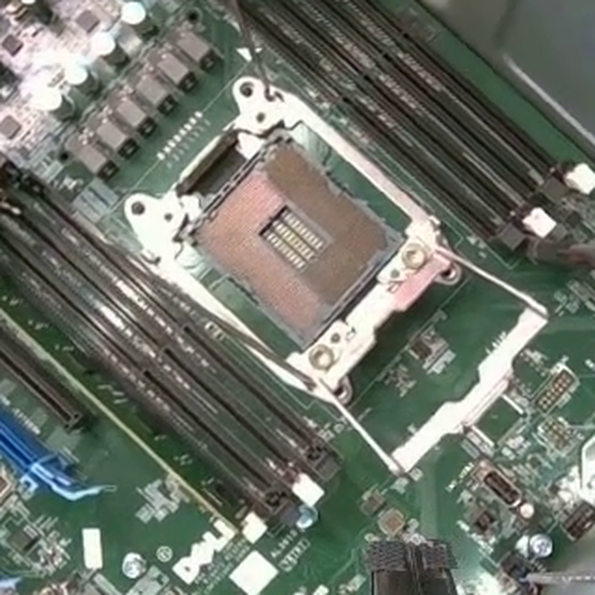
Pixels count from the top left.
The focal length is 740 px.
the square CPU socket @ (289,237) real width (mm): 56
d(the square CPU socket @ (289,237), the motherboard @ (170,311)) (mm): 48
